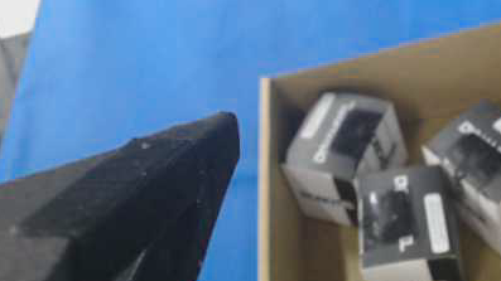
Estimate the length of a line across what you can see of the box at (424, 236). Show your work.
Physical span ≈ 5.1 cm
Endpoints: (360, 246), (459, 232)
Apparent span = √((459 - 360)² + (246 - 232)²) = 100 px
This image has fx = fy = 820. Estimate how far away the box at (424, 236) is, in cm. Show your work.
Depth = focal length × physical span / apparent span = 820 × 5.1 / 100 = 41.8 cm
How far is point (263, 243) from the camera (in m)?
0.41
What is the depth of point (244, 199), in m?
0.52
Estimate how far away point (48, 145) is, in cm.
59.3
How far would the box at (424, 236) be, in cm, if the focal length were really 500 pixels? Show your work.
Depth = focal length × physical span / apparent span = 500 × 5.1 / 100 = 25.5 cm
